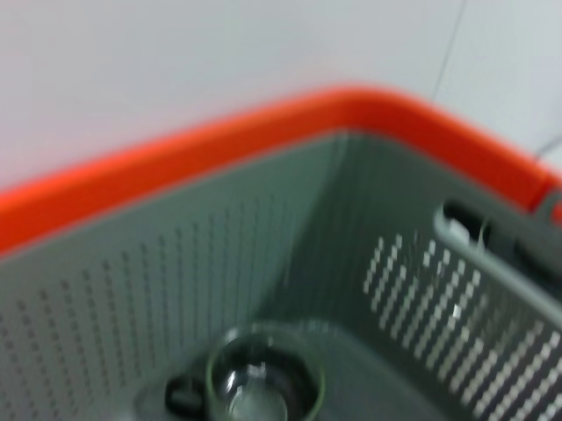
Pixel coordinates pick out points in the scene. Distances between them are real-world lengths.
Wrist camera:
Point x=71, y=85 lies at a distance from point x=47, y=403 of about 17.6 cm.
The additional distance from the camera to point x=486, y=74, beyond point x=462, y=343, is 9.2 cm.
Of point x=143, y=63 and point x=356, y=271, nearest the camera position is point x=143, y=63.
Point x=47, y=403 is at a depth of 28.7 cm.
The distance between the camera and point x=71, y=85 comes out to 20.7 cm.
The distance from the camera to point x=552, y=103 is 57.2 cm.
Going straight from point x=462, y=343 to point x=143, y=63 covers 24.9 cm.
